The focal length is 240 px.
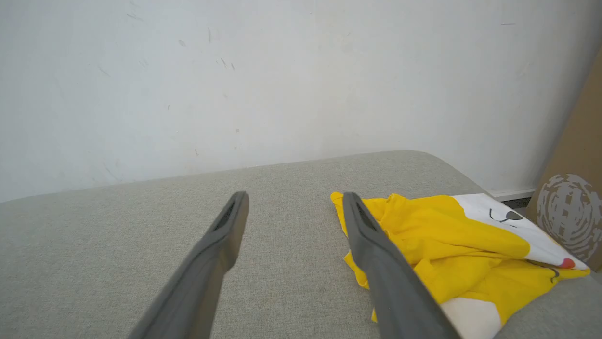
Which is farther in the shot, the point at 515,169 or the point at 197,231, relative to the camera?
the point at 515,169

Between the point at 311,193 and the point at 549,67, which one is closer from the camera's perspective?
the point at 311,193

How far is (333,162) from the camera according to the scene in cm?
48.2

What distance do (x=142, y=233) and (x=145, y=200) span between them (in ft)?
0.35

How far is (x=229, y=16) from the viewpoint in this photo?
1.609 feet

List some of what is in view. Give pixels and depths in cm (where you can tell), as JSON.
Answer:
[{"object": "brown cardboard sheet", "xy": [583, 155]}, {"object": "white wall", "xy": [279, 68], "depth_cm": 55.1}, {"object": "garment", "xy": [448, 232], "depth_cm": 24.7}]

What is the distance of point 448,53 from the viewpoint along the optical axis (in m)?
0.56

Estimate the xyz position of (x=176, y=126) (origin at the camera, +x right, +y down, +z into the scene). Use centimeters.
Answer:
(-32.0, -11.0, 60.2)

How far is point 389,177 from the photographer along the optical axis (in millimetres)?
419

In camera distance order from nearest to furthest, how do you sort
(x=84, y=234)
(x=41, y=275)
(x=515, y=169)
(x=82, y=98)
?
(x=41, y=275) → (x=84, y=234) → (x=82, y=98) → (x=515, y=169)

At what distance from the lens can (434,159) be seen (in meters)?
0.49

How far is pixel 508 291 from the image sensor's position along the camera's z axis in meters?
0.21

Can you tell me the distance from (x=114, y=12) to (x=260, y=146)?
1.390 feet

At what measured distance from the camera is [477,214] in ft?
0.98

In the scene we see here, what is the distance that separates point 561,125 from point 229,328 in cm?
98.8

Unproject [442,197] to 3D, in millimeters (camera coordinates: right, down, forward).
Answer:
(184, 36, 309)

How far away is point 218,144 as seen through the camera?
635mm

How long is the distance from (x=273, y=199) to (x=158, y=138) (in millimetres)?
431
